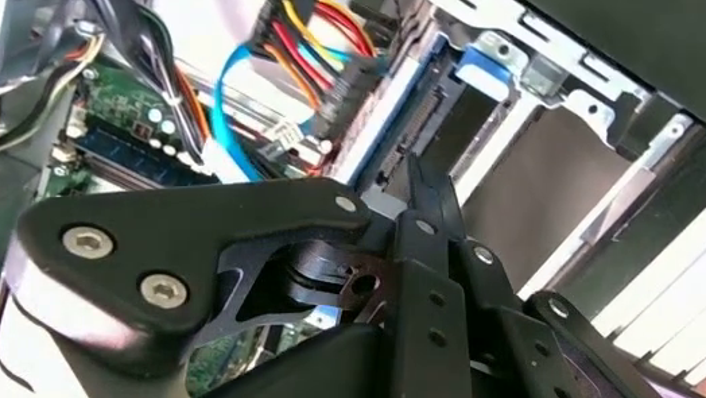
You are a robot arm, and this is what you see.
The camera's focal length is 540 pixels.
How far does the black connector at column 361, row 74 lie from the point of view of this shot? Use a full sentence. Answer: The black connector at column 361, row 74 appears at a camera distance of 5 in.
